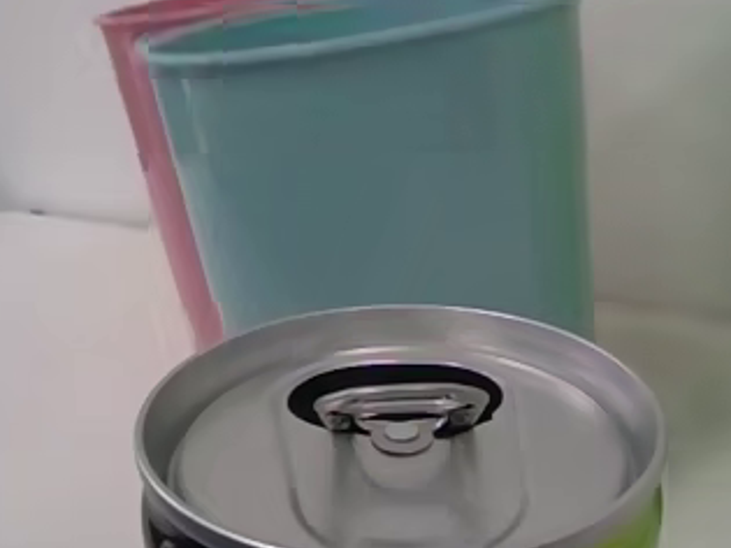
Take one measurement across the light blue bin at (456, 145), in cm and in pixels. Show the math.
Physical size: about 14.3 cm
Opposite edges: (176, 167), (584, 154)
Apparent size = sqrt((584 - 176)^2 + (167 - 154)^2) = 408 px
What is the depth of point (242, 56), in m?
0.267
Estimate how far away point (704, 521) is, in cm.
38.5
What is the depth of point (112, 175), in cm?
88.2
